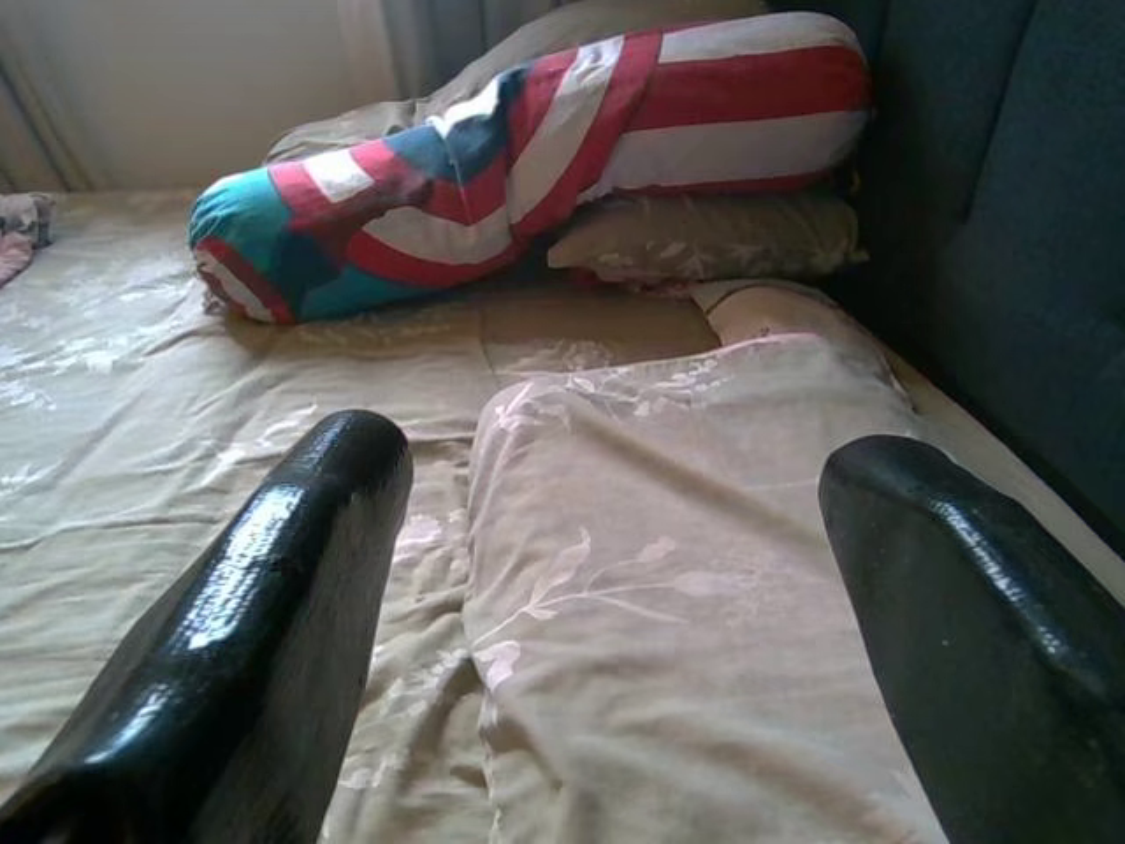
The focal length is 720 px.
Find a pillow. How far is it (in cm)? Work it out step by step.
Pixel: (642, 241)
Opposite edges: (553, 244), (857, 231)
Size in pixels = √((857 - 553)² + (244 - 231)²) = 304 px
True size ≈ 39.3 cm
Depth = focal length · true size / size in pixels = 720 · 39.3 / 304 = 93.1 cm
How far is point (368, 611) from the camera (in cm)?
8.9
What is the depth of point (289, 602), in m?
0.063
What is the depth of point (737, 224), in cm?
89.6
